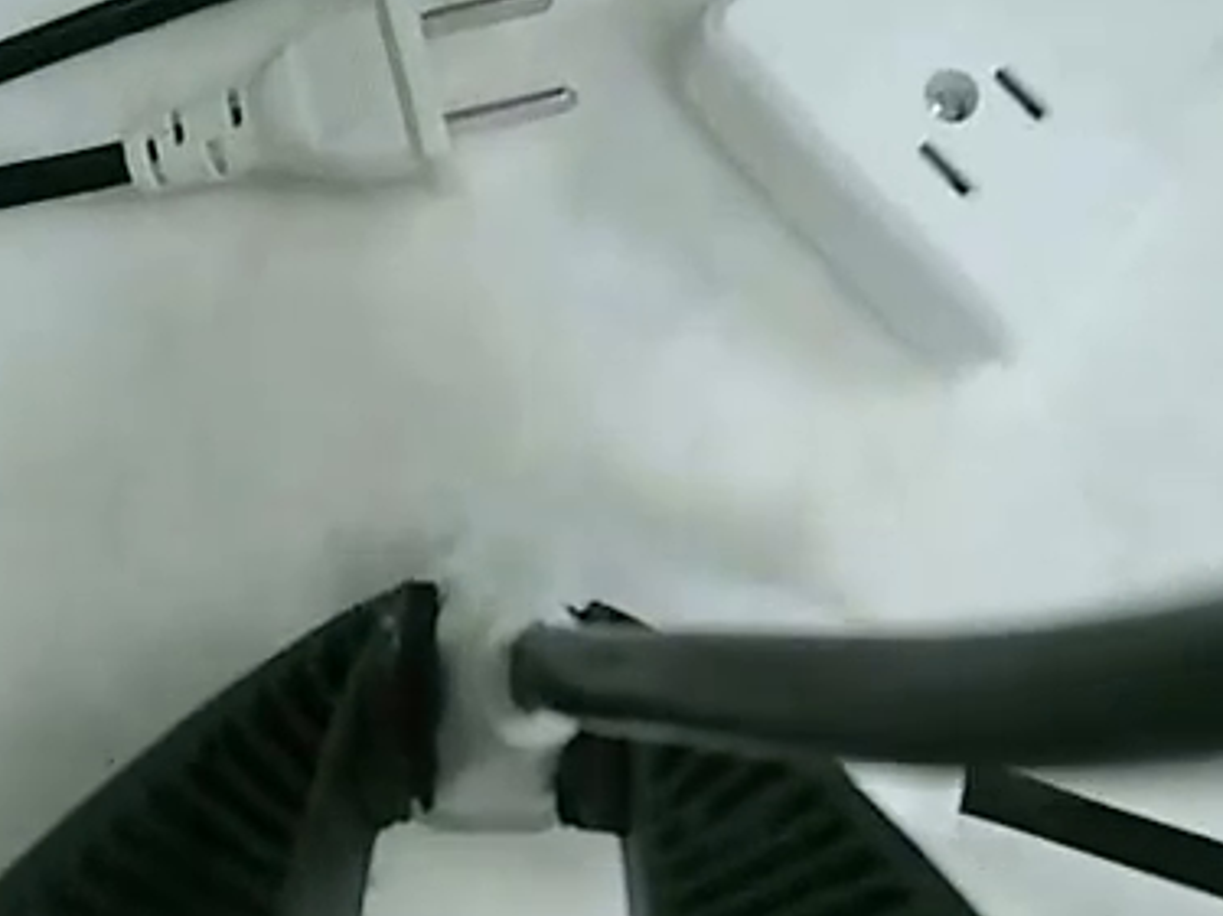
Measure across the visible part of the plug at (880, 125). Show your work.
Real size ≈ 3.3 cm
Endpoints: (781, 218), (1006, 10)
Apparent size = sqrt((1006 - 781)^2 + (218 - 10)^2) = 306 px
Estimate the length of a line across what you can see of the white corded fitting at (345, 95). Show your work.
Real size ≈ 2.1 cm
Endpoints: (313, 24), (384, 181)
Apparent size = sqrt((384 - 313)^2 + (181 - 24)^2) = 172 px
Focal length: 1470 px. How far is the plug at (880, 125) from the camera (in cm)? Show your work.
Depth = focal length * real size / apparent size = 1470 * 3.3 / 306 = 15.9 cm
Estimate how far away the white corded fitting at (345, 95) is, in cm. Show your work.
Depth = focal length * real size / apparent size = 1470 * 2.1 / 172 = 17.9 cm
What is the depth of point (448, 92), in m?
0.184
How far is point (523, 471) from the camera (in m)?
0.172
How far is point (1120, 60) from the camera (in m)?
0.181
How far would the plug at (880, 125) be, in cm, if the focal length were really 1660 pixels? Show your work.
Depth = focal length * real size / apparent size = 1660 * 3.3 / 306 = 17.9 cm
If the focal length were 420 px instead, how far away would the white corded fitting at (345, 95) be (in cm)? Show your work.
Depth = focal length * real size / apparent size = 420 * 2.1 / 172 = 5.1 cm
